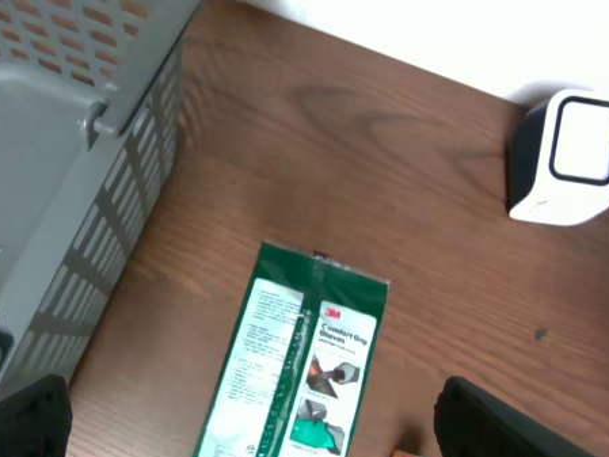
Which direction along each gripper axis, and how far, to get the fingertips on the green packet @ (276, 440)?
(A) 24 millimetres to the left; 265 millimetres up; 211 millimetres forward
(B) 24 millimetres to the left; 265 millimetres down; 211 millimetres forward
(C) 24 millimetres to the right; 265 millimetres down; 211 millimetres forward
(D) 24 millimetres to the right; 265 millimetres up; 211 millimetres forward
-> C
